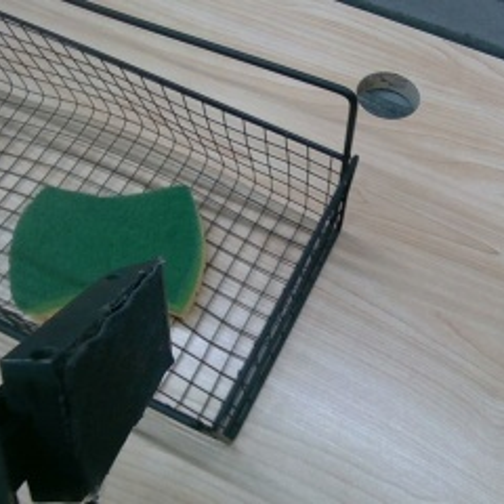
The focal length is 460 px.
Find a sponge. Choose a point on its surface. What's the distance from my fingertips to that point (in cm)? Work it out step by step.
Where the fingertips would meet: at (354, 278), depth: about 11.2 cm
Sponge: at (99, 246), depth: about 25.2 cm
Forward = object depth - fingertip depth = 25.2 - 11.2 = 14.0 cm
Right of the fingertips: about -13.0 cm
Down from the fingertips: about -0.9 cm
Distance = sqrt(forward^2 + right^2 + down^2) = sqrt(14.0^2 + (-13.0)^2 + (-0.9)^2) = 19.1 cm
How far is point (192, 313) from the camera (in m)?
0.264
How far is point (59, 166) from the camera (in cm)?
30.5
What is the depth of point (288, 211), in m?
0.299
